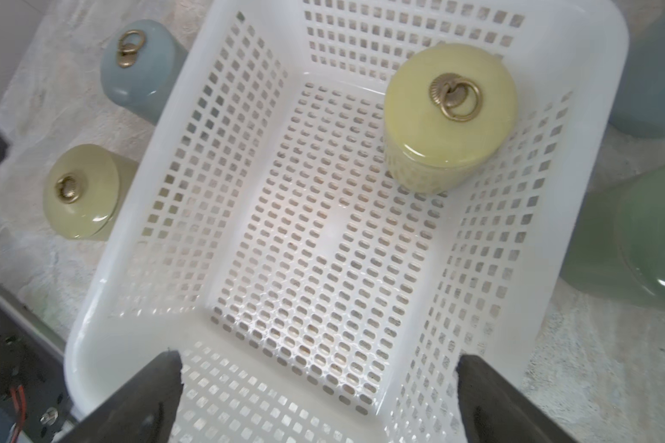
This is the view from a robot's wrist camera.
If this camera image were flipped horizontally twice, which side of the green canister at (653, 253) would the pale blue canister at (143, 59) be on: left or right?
left
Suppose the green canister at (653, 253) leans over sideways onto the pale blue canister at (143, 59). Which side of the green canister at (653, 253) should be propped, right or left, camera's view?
left
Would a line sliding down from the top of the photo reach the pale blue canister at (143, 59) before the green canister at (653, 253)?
yes
